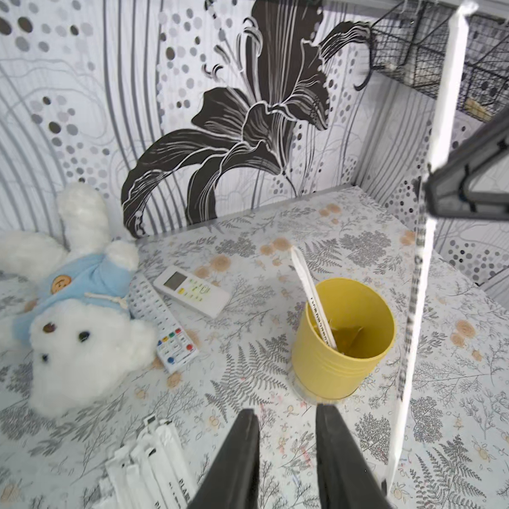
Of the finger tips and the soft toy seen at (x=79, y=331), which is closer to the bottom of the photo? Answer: The finger tips are closer to the bottom edge than the soft toy seen at (x=79, y=331).
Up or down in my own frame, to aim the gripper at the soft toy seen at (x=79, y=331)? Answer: Shift down.
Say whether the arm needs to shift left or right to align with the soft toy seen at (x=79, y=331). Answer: left
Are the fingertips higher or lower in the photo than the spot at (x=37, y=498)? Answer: The fingertips are higher in the photo.
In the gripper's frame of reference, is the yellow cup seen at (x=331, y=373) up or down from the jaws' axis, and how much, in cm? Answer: The gripper should go 18.5 centimeters down.
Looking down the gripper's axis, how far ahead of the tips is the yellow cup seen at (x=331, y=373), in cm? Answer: Approximately 18.5 centimeters.
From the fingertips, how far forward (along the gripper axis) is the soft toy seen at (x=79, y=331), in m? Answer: Still 0.206 meters.
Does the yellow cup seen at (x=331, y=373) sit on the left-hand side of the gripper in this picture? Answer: No.
